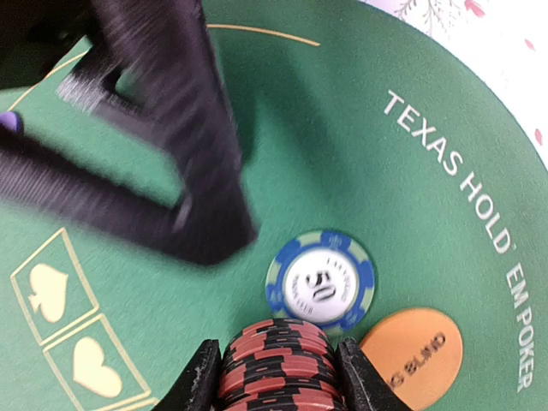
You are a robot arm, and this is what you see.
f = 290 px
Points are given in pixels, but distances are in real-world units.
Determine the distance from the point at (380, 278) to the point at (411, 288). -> About 0.5 inches.
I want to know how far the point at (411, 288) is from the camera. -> About 4.0 inches.
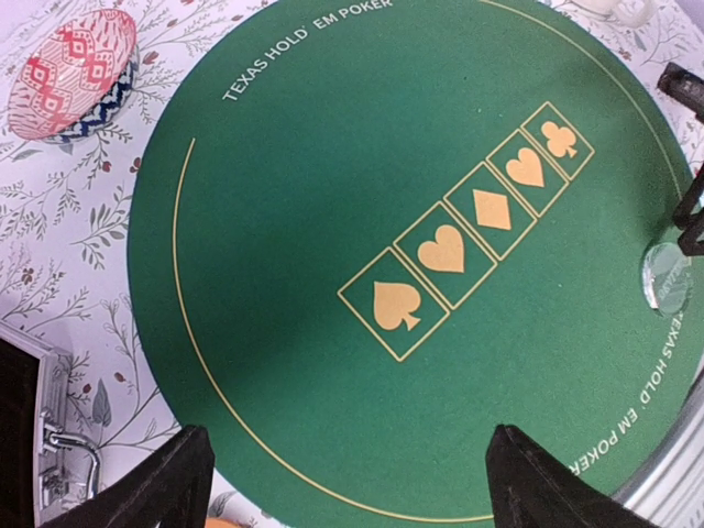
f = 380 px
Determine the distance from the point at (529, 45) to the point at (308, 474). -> About 14.5 inches.
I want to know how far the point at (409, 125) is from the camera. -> About 9.6 inches.
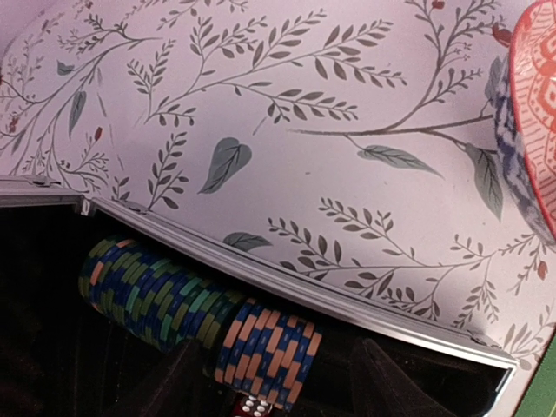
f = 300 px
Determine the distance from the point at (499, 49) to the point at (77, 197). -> About 8.9 inches.
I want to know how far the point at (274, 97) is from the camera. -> About 5.4 inches.
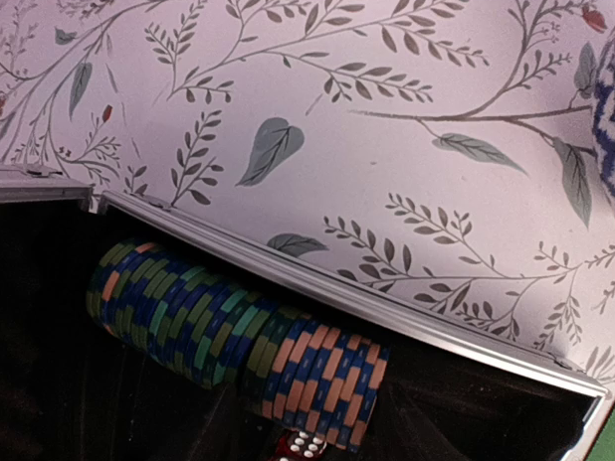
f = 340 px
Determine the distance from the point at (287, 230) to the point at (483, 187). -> About 3.1 inches.
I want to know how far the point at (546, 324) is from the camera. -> About 4.6 inches.
